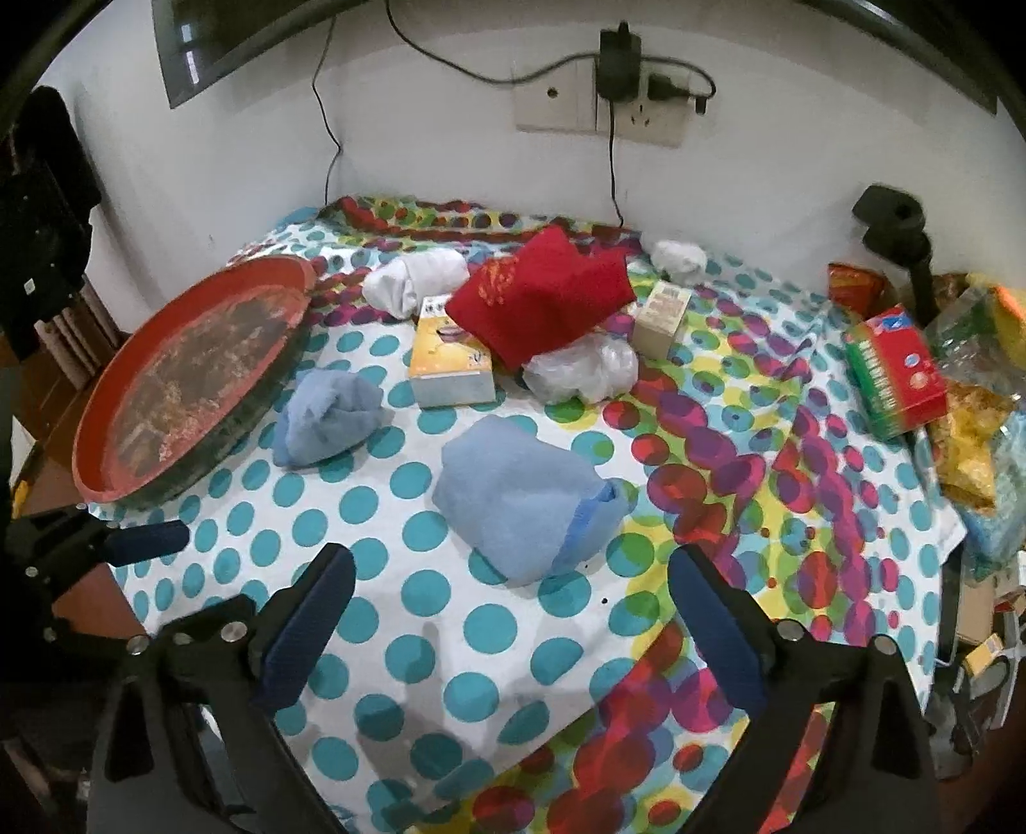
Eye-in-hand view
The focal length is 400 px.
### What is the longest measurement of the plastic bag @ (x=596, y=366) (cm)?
Judging from the image, the plastic bag @ (x=596, y=366) is about 6.7 cm long.

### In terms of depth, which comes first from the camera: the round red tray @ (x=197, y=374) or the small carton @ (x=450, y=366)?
Looking at the round red tray @ (x=197, y=374) and the small carton @ (x=450, y=366), the camera sits closer to the small carton.

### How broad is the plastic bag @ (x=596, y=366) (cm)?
The true width of the plastic bag @ (x=596, y=366) is 3.7 cm.

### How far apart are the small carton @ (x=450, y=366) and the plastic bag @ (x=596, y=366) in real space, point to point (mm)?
As the crow flies, the small carton @ (x=450, y=366) to the plastic bag @ (x=596, y=366) is 86 mm.

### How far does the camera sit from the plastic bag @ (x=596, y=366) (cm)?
The range from the camera to the plastic bag @ (x=596, y=366) is 22.3 cm.

